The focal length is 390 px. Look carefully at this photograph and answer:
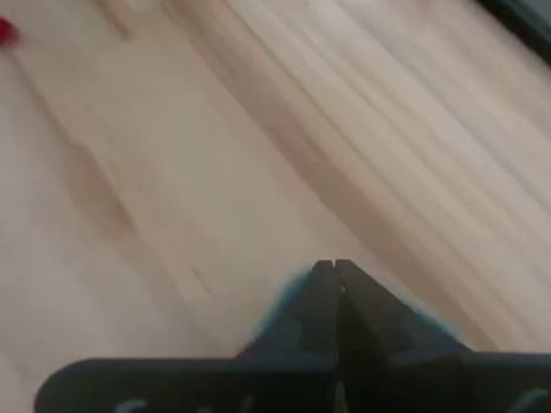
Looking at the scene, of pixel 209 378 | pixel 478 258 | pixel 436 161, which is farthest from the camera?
pixel 436 161

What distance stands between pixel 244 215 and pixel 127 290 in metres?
0.09

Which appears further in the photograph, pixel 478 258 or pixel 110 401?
pixel 478 258

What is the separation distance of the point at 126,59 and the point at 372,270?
24.1 cm

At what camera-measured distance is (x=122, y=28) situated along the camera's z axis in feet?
1.03

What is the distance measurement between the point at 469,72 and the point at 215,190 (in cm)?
25.4

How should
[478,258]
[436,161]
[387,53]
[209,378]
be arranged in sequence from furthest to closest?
[387,53] > [436,161] > [478,258] > [209,378]

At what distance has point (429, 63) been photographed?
34.0 cm

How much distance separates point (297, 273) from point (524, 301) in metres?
0.16

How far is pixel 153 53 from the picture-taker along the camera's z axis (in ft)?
1.01

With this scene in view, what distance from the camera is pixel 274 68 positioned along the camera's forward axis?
1.039ft

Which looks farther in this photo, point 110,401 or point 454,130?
point 454,130

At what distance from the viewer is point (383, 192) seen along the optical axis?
0.28 meters

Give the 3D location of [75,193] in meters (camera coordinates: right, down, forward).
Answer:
(-0.128, -0.008, 0.257)

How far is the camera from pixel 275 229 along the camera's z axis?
10.34 inches

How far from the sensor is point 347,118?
30.6cm

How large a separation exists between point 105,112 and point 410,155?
22.8 cm

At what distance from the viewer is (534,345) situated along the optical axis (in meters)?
0.25

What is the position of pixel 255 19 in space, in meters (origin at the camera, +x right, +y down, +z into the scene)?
(-0.017, -0.161, 0.335)

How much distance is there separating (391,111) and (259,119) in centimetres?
10.9

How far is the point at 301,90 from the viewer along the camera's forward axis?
312 mm

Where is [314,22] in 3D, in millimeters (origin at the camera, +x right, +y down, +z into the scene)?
(36, -164, 343)

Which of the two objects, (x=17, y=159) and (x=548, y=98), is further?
(x=548, y=98)
